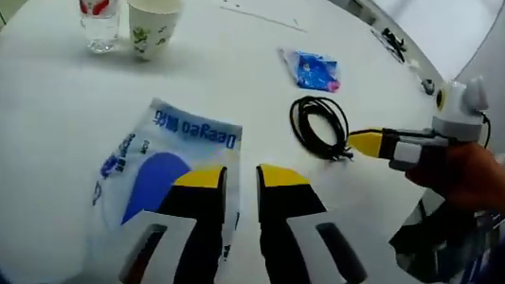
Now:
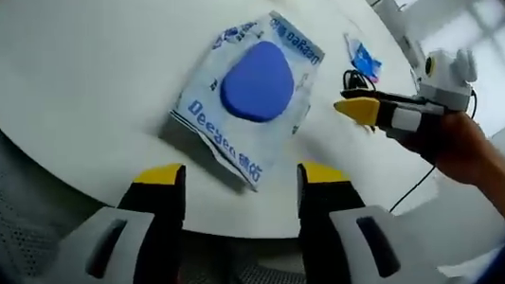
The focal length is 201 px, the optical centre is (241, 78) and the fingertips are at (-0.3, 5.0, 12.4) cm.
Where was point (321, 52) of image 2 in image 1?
[236, 128]
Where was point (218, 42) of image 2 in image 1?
[97, 190]
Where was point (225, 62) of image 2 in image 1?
[116, 209]
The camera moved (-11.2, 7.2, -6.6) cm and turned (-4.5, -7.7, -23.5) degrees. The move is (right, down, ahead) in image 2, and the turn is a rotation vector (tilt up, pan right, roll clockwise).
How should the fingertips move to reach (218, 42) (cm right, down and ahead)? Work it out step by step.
In image 1: (97, 190)
Lens distortion: too large to triangulate
Depth ≈ 21.1 cm
Right of the camera = (x - centre x) · depth / focal length = (218 - 241) · 21.1 / 201 = -2.4 cm
Down from the camera = (y - centre y) · depth / focal length = (42 - 78) · 21.1 / 201 = -3.8 cm
From the fingertips = (right, down, depth) - fingertips = (-2.4, -3.8, 21.1) - (-0.3, 5.0, 12.4) = (-2.1, -8.8, 8.7) cm
Between the fingers? no
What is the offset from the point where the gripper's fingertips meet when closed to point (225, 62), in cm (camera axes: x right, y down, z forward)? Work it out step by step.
In image 1: (116, 209)
Lens distortion: too large to triangulate
Depth ≈ 20.9 cm
Right of the camera = (x - centre x) · depth / focal length = (225 - 241) · 20.9 / 201 = -1.7 cm
Down from the camera = (y - centre y) · depth / focal length = (62 - 78) · 20.9 / 201 = -1.7 cm
From the fingertips = (right, down, depth) - fingertips = (-1.7, -1.7, 20.9) - (-0.3, 5.0, 12.4) = (-1.4, -6.7, 8.5) cm
Between the fingers? no
